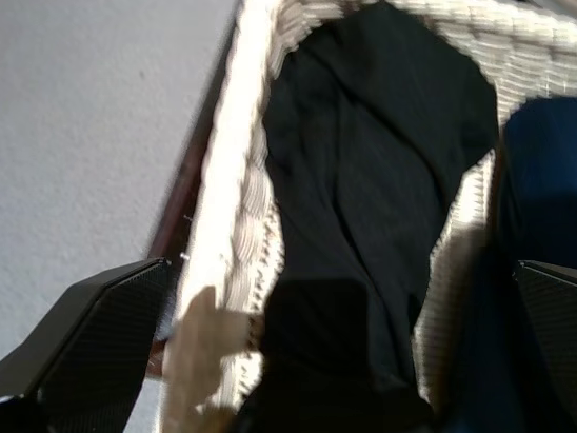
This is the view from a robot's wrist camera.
Please determine how far apart the black garment seen at (372, 177) and point (559, 8) are. Answer in cm.
27.8 cm
How big is the depth gap between point (33, 240) and the black garment seen at (372, 177)? Answer in cm.
40.1 cm
Of the two, point (37, 195) and point (345, 104), which one is farther back?
point (37, 195)
What's the z-distance of point (71, 152) from the camera? Answer in cm.
64.6 cm
